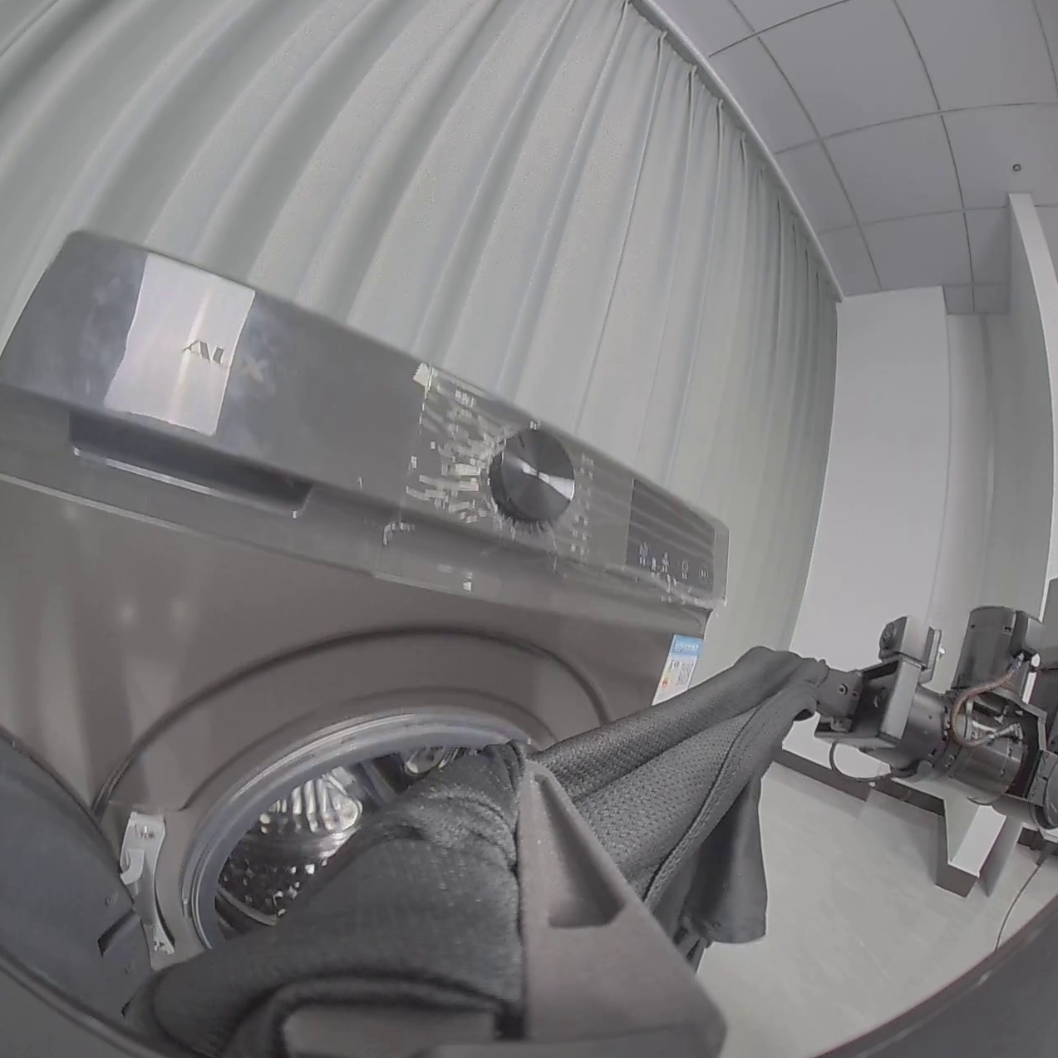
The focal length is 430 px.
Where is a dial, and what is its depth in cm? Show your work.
Location: (532, 468)
Endpoints: (532, 428), (532, 523)
Apparent size = 523 - 428 = 95 px
True size ≈ 6.1 cm
Distance = focal length × true size / apparent size = 430 × 6.1 / 95 = 27.6 cm
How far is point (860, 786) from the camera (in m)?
1.559
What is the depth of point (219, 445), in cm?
17.5
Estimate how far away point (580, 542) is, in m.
0.305
